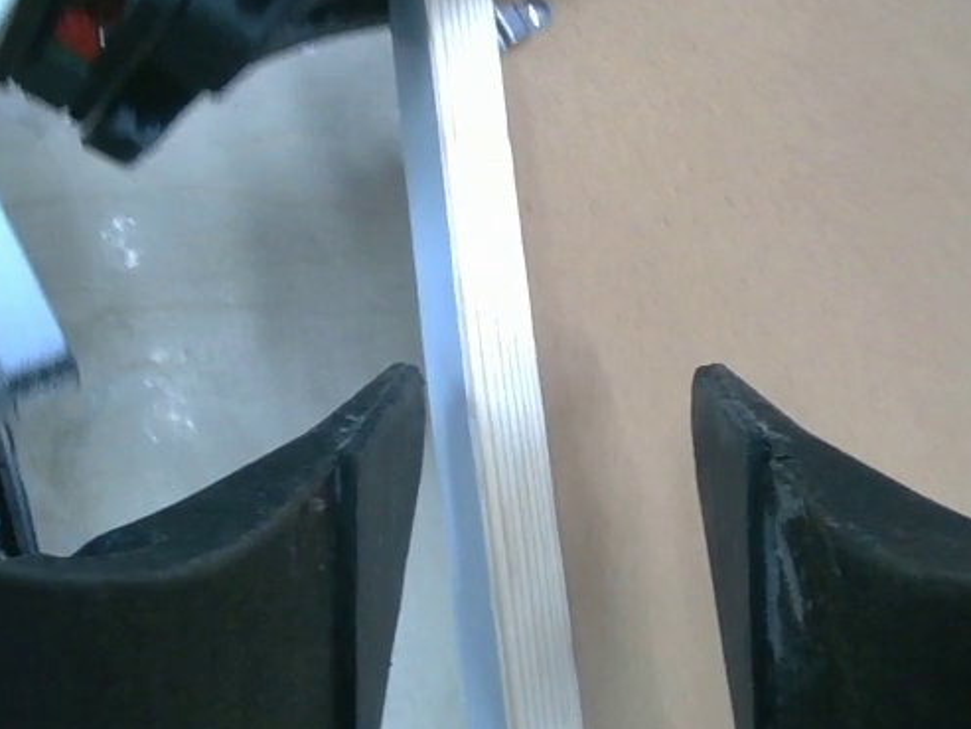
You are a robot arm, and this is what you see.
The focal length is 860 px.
Left or right: where is the brown backing board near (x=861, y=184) relative to the jaws?
Right

Along the approach axis only, how far from the fingertips to the brown backing board? No need to be exact.
9 cm

